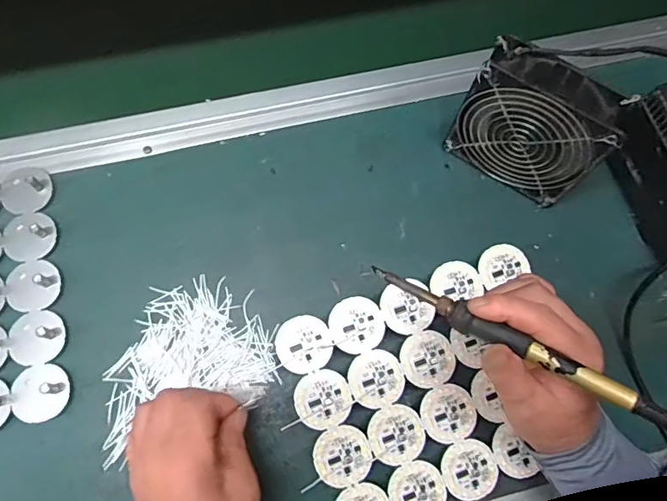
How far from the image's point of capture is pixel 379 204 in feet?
1.524

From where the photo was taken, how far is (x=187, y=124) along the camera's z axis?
47.8 cm

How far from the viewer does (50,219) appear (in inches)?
17.32

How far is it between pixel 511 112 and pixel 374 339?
0.707 feet

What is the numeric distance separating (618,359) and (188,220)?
403mm

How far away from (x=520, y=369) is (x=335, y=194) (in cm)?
23.4

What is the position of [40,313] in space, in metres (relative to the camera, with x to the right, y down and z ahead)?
(-0.247, 0.054, 0.414)

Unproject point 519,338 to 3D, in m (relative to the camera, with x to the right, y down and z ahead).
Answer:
(0.116, 0.054, 0.305)

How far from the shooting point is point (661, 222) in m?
0.433

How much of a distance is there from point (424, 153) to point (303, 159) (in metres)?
0.118

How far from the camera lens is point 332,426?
0.382m

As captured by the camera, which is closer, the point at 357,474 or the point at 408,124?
the point at 357,474

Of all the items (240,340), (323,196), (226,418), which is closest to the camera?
(226,418)

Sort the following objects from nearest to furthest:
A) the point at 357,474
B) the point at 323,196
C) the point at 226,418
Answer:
the point at 226,418, the point at 357,474, the point at 323,196

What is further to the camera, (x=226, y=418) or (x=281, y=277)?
(x=281, y=277)

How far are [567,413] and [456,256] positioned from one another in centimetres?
18.2

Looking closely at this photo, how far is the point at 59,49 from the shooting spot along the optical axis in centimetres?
69.0

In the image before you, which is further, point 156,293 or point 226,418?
point 156,293

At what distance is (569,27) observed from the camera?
0.687 m

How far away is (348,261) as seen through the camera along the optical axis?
0.445 m

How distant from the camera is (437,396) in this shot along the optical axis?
392 mm

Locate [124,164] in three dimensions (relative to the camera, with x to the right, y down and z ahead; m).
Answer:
(-0.198, -0.081, 0.464)

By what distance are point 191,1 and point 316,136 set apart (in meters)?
0.401
